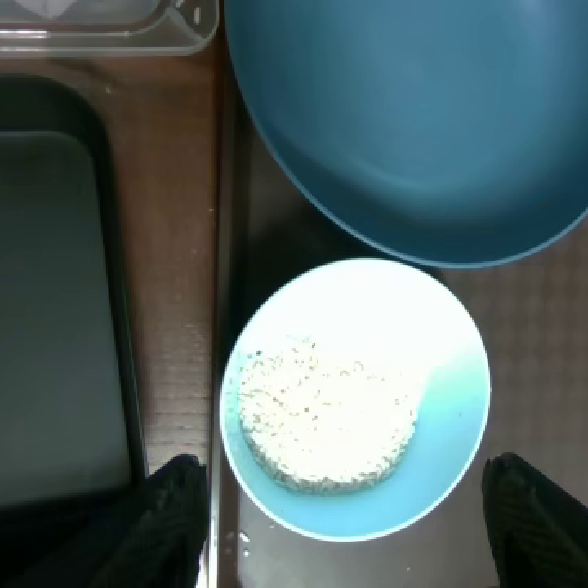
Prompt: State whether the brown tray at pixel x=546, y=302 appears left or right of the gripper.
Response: right

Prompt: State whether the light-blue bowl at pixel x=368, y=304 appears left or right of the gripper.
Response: right

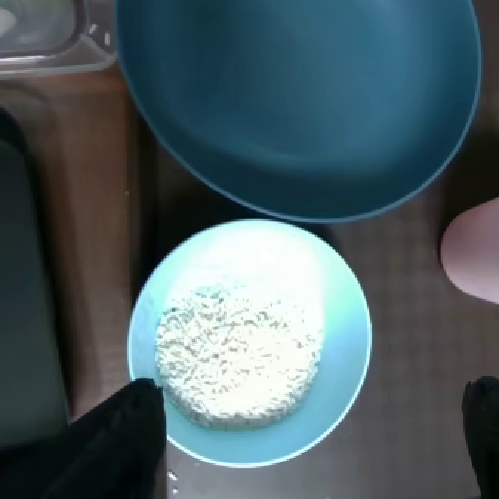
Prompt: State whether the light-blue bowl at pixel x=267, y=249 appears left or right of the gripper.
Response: left

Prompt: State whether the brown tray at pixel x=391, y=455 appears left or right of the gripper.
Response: right

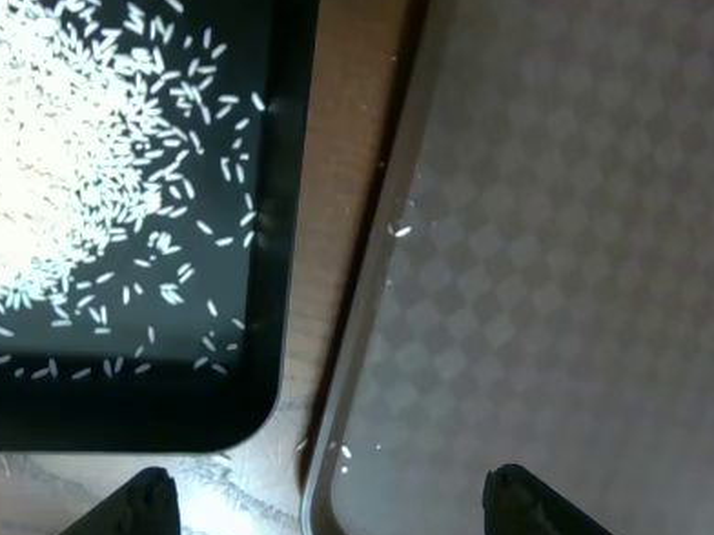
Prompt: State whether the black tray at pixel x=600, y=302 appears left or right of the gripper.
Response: right

